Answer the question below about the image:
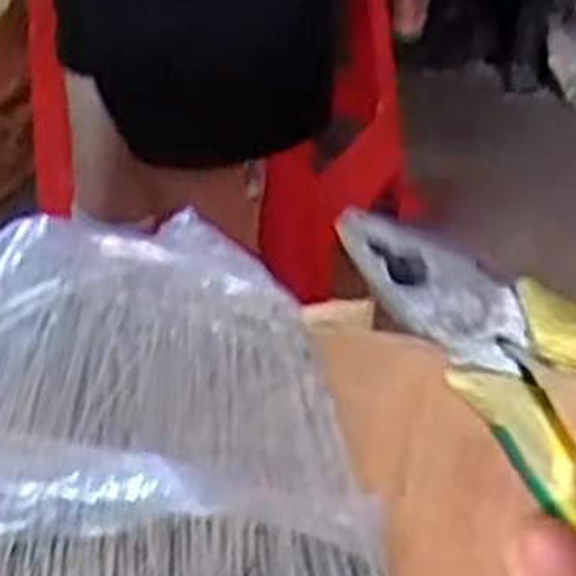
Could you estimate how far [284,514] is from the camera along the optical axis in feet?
1.137

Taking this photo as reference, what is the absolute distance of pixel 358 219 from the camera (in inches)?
11.90

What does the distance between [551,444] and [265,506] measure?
99mm

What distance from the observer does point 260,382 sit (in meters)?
0.410

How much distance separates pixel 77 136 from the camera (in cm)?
130.4

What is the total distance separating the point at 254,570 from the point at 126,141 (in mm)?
780

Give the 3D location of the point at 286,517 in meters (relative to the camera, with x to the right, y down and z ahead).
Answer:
(0.000, 0.064, 0.346)

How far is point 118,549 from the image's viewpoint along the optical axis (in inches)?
13.77

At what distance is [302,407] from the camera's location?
398 mm

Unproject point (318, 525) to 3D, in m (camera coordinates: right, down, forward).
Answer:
(0.009, 0.067, 0.347)

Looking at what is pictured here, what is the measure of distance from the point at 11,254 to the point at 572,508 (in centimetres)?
24.1

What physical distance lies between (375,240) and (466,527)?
121 millimetres

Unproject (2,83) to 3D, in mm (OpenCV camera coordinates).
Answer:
(-395, -282, 1731)

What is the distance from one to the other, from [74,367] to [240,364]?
0.056 metres

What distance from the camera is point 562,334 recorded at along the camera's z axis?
277 millimetres

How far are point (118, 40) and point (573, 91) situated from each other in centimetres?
123.3

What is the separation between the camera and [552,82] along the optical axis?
6.894 feet

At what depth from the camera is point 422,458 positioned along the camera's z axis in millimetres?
400
